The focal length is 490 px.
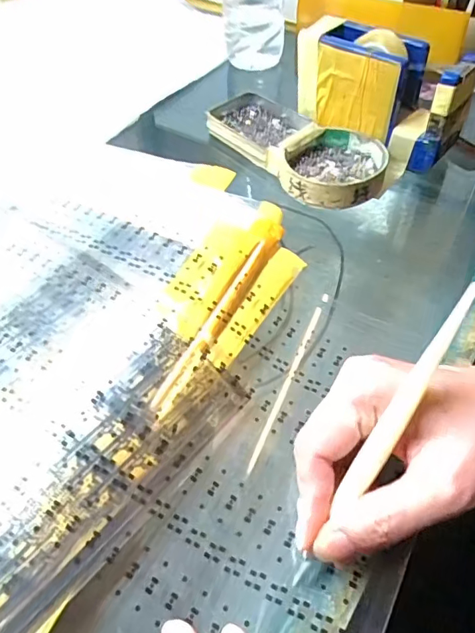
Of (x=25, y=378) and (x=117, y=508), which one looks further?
(x=25, y=378)

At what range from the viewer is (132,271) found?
0.289 metres

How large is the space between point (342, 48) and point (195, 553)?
368mm

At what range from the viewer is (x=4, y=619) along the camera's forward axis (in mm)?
190

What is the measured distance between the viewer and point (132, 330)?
0.873 feet

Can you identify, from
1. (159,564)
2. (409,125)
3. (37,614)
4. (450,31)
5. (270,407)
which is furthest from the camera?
(450,31)

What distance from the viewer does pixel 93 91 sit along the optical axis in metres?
0.737

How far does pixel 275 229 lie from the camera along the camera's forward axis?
32.6cm

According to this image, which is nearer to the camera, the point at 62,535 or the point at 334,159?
the point at 62,535

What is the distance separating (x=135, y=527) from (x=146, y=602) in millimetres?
30

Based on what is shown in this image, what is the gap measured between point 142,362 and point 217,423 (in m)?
0.051

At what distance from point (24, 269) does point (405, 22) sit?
1.670ft

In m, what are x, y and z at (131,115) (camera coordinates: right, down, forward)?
(-0.162, -0.306, 0.744)

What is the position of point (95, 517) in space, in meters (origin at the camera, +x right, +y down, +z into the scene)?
(-0.063, 0.088, 0.216)

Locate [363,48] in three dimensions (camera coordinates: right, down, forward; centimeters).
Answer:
(9.6, -20.3, 37.1)

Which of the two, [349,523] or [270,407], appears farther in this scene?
[270,407]

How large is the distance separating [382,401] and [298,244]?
1.313ft

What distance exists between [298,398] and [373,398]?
0.245 ft

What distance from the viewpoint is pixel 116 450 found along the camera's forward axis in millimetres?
231

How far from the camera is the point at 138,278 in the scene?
285 mm

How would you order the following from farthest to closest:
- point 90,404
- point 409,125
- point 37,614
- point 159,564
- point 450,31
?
point 450,31 > point 409,125 > point 90,404 > point 159,564 > point 37,614

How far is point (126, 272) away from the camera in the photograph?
0.949 feet

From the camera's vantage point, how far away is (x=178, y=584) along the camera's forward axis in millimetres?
218
